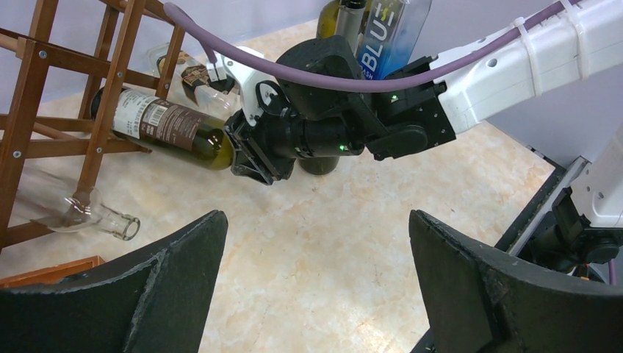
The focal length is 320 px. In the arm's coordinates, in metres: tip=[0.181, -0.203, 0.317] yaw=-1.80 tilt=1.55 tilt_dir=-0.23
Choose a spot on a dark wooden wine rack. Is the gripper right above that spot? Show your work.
Dark wooden wine rack: pixel (40, 54)
Spot straight below the gripper: (283, 350)
Offset right in the picture ≈ -0.263 m
Offset up in the picture ≈ 0.205 m
Picture right, in the arm's axes = (cos(yaw), sin(yaw)) = (cos(-1.80), sin(-1.80)) = (-0.227, -0.974)
Picture up, in the arm's axes = (-sin(yaw), cos(yaw)) = (0.974, -0.227)
Move = offset right × picture right + offset up × picture up = -0.263 × (-0.227, -0.974) + 0.205 × (0.974, -0.227) = (0.259, 0.210) m
Goal = tip + move = (0.181, -0.203) + (0.259, 0.210) = (0.440, 0.007) m
Length of the move = √(0.259² + 0.210²) = 0.333 m
Lined up (within 0.02 m)? 0.333 ≥ 0.02, so no
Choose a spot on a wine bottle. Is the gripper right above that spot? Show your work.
Wine bottle: pixel (167, 128)
Spot straight below the gripper: (283, 350)
Offset right in the picture ≈ -0.173 m
Offset up in the picture ≈ 0.230 m
Picture right, in the arm's axes = (cos(yaw), sin(yaw)) = (cos(-1.80), sin(-1.80)) = (-0.227, -0.974)
Picture up, in the arm's axes = (-sin(yaw), cos(yaw)) = (0.974, -0.227)
Move = offset right × picture right + offset up × picture up = -0.173 × (-0.227, -0.974) + 0.230 × (0.974, -0.227) = (0.263, 0.116) m
Goal = tip + move = (0.181, -0.203) + (0.263, 0.116) = (0.444, -0.087) m
Length of the move = √(0.263² + 0.116²) = 0.287 m
Lined up (within 0.02 m)? 0.287 ≥ 0.02, so no
